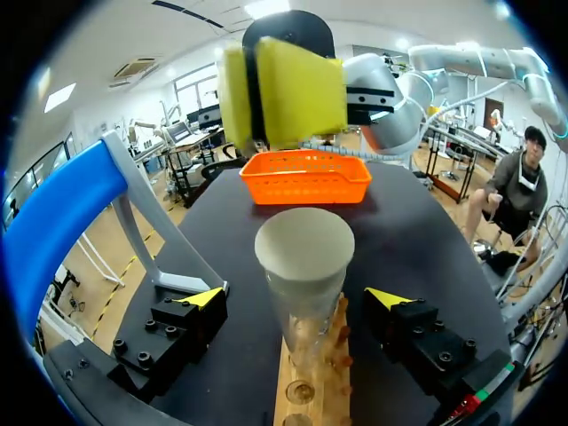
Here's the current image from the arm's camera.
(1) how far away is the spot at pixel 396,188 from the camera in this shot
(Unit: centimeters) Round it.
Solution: Maybe 47 cm.
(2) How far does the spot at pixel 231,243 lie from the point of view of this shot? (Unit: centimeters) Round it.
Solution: That's 36 cm.
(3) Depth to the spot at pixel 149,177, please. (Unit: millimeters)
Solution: About 3407 mm.
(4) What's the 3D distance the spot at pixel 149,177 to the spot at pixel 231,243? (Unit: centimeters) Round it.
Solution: Straight line: 461 cm.
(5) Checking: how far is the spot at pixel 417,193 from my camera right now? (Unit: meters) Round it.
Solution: I'd say 0.45 m.
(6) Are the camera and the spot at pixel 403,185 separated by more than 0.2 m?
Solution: yes
